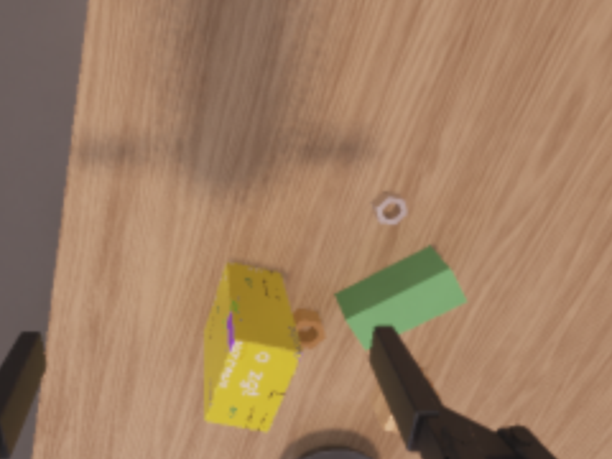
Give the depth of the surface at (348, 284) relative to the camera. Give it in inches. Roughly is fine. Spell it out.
fourteen inches

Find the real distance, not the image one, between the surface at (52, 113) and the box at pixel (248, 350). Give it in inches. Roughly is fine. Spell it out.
forty inches

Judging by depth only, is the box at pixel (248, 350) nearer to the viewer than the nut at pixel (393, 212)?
yes

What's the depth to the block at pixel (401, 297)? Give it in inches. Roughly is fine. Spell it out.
thirteen inches

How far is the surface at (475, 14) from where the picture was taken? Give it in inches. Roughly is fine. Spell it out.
eleven inches

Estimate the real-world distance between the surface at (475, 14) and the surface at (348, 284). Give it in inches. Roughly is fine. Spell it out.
eight inches

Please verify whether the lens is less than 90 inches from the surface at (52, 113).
yes

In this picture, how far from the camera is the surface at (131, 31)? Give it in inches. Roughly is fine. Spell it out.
nine inches

